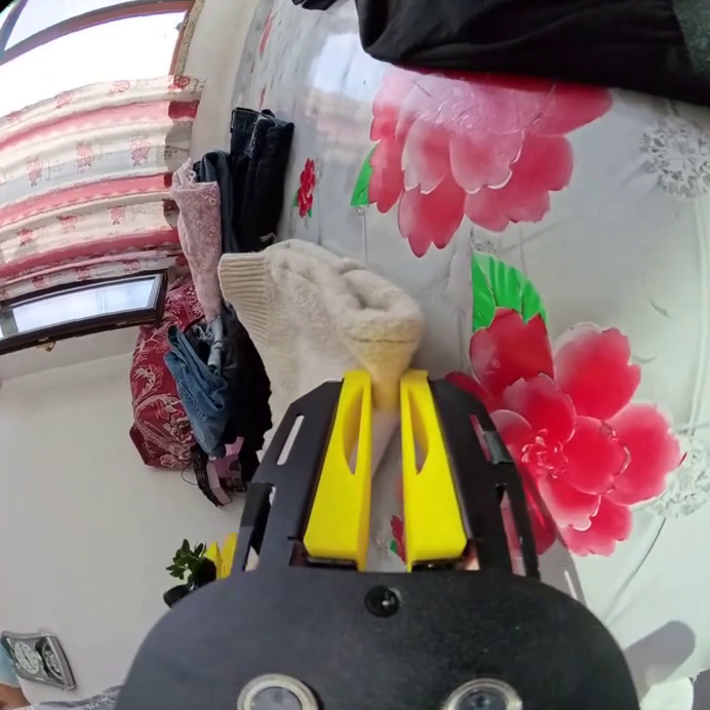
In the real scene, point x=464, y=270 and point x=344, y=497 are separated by 132 mm, point to point.
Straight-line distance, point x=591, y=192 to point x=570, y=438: 106 mm.
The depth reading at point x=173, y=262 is 1473 mm.
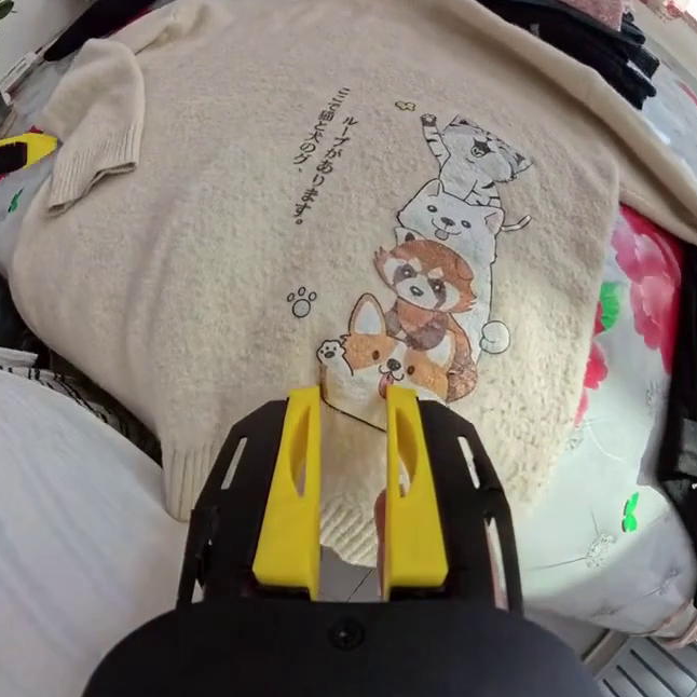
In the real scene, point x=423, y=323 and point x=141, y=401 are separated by 194 mm, point to point.
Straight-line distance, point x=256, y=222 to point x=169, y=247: 62 mm.
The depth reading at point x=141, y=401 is 178 mm.
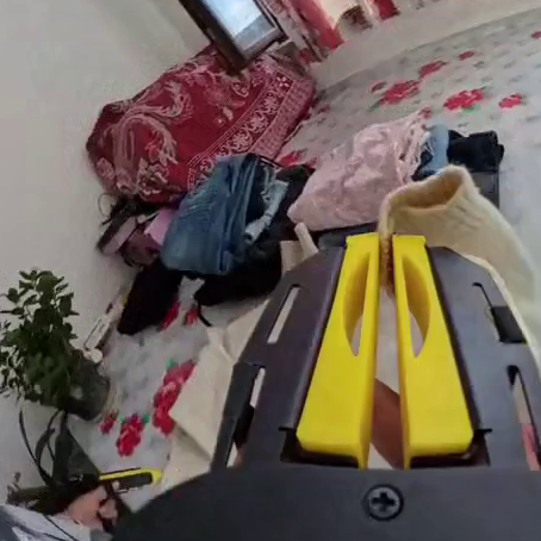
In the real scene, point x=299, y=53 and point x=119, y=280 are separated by 1389 mm, point to point.
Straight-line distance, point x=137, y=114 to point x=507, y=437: 1432 mm.
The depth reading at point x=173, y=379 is 865 mm.
